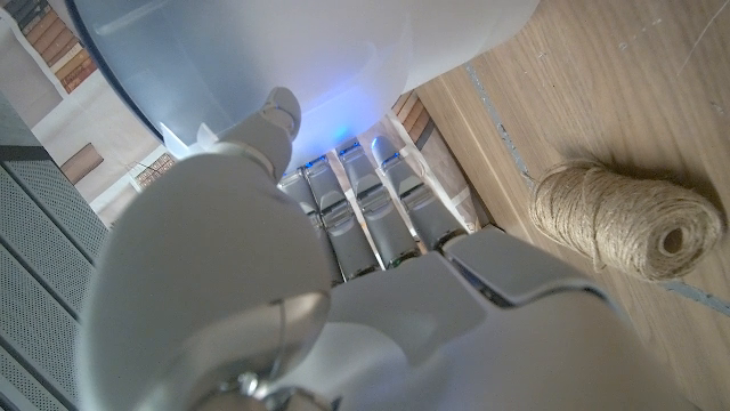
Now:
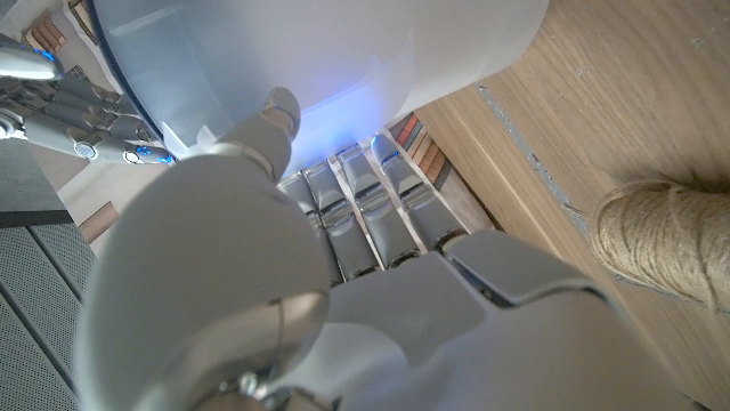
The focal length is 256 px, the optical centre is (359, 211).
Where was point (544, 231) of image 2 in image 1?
[508, 194]
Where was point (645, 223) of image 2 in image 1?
[567, 196]
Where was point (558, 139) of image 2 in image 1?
[521, 114]
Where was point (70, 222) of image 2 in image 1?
[48, 158]
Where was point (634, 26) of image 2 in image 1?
[581, 21]
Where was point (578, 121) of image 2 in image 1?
[537, 99]
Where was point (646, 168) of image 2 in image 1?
[582, 148]
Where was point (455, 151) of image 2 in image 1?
[438, 112]
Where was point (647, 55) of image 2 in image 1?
[588, 49]
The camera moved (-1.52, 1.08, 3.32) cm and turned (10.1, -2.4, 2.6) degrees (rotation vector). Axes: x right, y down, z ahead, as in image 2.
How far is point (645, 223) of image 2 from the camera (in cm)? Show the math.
Match in image 1: (567, 196)
Lens distortion: small
Without the rotation = (567, 196) rotated by (-10.1, 2.4, -2.6) degrees = (586, 231)
Parallax in x = 586 - 645 = -59 px
Pixels from centre = 586 - 359 = 227 px
Depth = (focal length * move right - pixels from centre * move ahead) / parallax = (256 * (-1.52) - 227 * 3.32) / (-59) = (-389.12 - 753.64) / (-59) = -1142.76 / (-59) = 19.4 cm
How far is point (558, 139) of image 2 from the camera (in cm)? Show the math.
Match in image 1: (521, 114)
Lens distortion: small, but non-square pixels can throw off triangulation
Depth by eye ≈ 28.5 cm
